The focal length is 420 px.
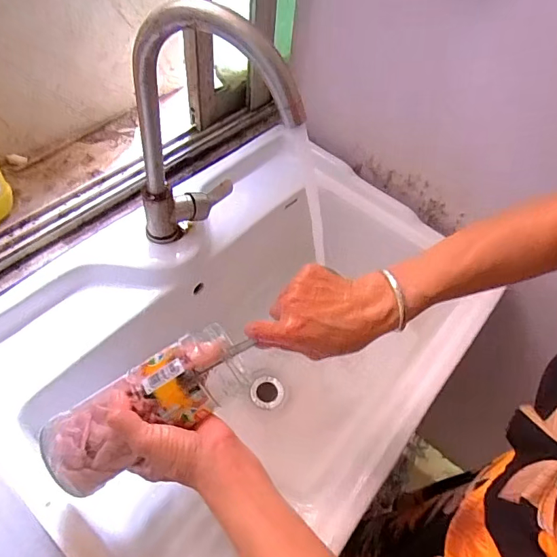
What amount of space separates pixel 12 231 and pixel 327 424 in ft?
1.886

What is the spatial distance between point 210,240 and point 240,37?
1.116 feet

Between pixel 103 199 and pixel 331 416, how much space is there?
0.517m

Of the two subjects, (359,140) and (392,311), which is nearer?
(392,311)

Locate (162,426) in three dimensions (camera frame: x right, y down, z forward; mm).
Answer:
(-100, 127, 369)

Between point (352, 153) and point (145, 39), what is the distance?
18.75 inches

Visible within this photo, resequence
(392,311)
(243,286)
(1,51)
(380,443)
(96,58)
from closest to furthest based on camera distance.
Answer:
1. (392,311)
2. (380,443)
3. (1,51)
4. (96,58)
5. (243,286)

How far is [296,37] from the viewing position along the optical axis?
2.483ft

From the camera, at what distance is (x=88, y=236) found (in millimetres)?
615

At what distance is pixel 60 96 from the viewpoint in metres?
0.717

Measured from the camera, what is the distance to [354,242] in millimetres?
831

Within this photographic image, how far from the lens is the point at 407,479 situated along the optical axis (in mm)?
1268

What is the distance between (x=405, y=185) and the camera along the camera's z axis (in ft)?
2.476

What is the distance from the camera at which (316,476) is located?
67.6 centimetres

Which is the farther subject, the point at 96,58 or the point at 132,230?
the point at 96,58

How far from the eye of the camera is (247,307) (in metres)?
0.937

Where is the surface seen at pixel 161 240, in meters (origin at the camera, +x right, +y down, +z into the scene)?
(-0.170, -0.056, 0.618)

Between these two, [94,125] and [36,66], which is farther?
[94,125]

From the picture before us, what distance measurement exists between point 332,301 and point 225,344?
0.371 ft

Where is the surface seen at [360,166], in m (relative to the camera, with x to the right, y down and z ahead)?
(0.155, -0.212, 0.798)

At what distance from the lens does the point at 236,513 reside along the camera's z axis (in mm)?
335

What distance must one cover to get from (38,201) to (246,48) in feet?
1.554

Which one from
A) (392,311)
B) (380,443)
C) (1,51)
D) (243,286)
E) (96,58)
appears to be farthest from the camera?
(243,286)
